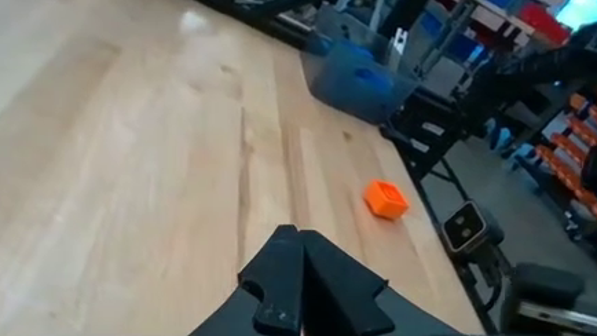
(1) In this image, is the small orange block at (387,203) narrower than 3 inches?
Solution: Yes
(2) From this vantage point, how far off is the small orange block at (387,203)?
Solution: 17.6 inches
